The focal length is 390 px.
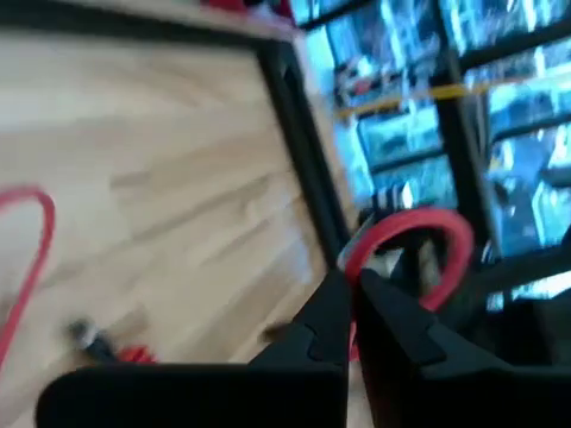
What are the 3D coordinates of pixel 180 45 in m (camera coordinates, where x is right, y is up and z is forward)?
(-0.095, 0.153, 0.356)

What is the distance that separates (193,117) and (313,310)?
312mm

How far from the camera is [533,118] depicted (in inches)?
109.78

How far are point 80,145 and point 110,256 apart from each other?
0.074 m

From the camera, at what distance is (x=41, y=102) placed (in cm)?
24.0

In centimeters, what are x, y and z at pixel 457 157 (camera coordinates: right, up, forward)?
(37.0, 12.1, 80.6)

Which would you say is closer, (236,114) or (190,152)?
(190,152)

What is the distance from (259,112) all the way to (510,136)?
302.0 cm

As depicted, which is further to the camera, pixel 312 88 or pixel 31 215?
pixel 312 88

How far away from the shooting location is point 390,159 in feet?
10.413

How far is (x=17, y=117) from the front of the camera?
0.227 metres

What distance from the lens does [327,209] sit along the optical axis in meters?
0.526

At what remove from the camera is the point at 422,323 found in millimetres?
67

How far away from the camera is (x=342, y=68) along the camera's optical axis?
2.994 meters

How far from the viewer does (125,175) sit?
282 mm

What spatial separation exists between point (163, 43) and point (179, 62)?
20mm

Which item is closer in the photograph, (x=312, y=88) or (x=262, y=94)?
(x=262, y=94)
